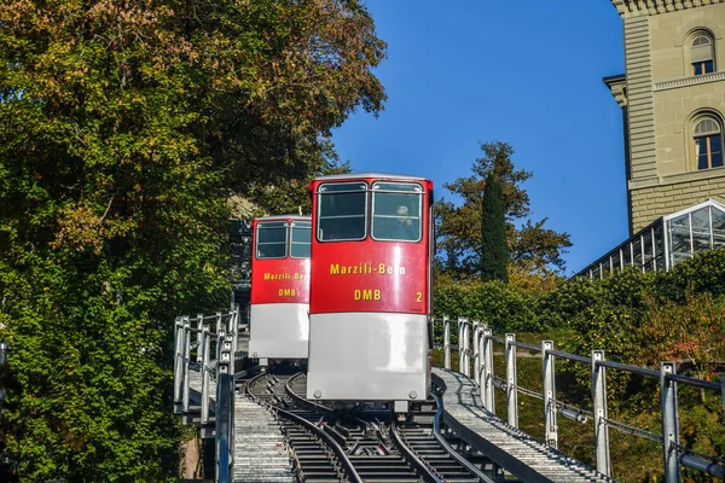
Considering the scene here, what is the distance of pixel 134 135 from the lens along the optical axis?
21.1 metres

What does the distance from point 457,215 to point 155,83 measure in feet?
110

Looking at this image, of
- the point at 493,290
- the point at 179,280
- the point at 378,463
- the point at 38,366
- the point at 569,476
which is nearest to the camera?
the point at 569,476

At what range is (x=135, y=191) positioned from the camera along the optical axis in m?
21.5

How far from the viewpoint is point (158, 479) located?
69.5 ft

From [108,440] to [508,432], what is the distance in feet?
32.5

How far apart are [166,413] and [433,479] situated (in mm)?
13034

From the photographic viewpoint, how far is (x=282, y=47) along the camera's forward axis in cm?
2756

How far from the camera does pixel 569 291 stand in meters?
35.3

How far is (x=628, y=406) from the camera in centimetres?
2073

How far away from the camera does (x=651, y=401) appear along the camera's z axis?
67.5 feet

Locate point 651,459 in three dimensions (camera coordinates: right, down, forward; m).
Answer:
(5.02, 3.78, 17.38)

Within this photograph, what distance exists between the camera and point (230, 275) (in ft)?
99.6

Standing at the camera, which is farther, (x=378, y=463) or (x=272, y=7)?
(x=272, y=7)

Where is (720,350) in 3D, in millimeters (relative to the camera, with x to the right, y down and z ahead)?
(7278, 2221, 20344)

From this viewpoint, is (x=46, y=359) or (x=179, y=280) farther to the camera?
(x=179, y=280)

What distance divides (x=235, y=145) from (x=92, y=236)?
40.9 feet

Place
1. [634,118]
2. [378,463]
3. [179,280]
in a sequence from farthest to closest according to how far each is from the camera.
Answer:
[634,118] → [179,280] → [378,463]

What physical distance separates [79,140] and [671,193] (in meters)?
29.8

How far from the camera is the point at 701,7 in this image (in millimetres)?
44812

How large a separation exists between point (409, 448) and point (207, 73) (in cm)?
1394

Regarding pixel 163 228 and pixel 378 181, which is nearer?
pixel 378 181

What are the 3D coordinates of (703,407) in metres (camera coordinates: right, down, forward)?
(6.24, 3.04, 18.31)
